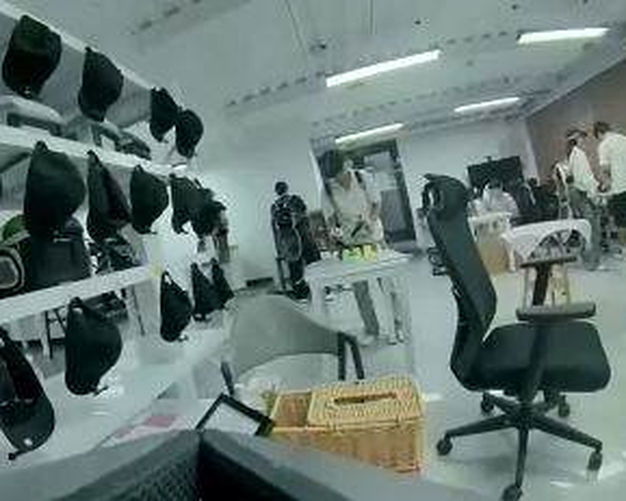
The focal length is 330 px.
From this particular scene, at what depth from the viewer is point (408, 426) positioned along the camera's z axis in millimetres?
452

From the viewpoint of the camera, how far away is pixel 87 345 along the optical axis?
60.6cm

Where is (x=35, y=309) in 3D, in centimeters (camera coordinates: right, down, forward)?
(-59.7, 12.7, 53.4)

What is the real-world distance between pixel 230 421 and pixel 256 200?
440.0 centimetres

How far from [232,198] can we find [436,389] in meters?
3.609

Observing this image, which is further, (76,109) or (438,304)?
(438,304)

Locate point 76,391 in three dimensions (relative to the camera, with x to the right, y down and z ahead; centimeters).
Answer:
(-56.1, 35.5, 61.4)

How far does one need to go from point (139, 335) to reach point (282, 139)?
3660 millimetres

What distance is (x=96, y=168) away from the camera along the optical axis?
0.802m

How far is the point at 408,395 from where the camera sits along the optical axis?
0.511 meters

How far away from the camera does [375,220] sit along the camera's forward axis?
261.6cm

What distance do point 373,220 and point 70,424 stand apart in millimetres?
2347

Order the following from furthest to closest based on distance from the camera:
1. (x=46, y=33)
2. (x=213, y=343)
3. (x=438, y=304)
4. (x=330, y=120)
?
(x=330, y=120) > (x=438, y=304) > (x=213, y=343) > (x=46, y=33)

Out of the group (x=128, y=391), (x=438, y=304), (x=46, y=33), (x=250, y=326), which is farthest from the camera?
(x=438, y=304)

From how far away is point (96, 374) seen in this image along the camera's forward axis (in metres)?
0.629

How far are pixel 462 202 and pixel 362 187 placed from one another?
4.111 ft

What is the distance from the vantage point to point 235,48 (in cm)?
286.8

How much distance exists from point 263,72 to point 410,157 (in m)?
2.682

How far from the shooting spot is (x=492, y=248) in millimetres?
4231

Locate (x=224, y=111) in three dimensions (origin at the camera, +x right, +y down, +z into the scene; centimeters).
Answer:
(-109.2, -186.6, 407.6)

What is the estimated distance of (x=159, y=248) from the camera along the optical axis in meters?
1.150

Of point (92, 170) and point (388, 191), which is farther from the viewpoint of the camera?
point (388, 191)

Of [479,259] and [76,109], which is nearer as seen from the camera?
[76,109]
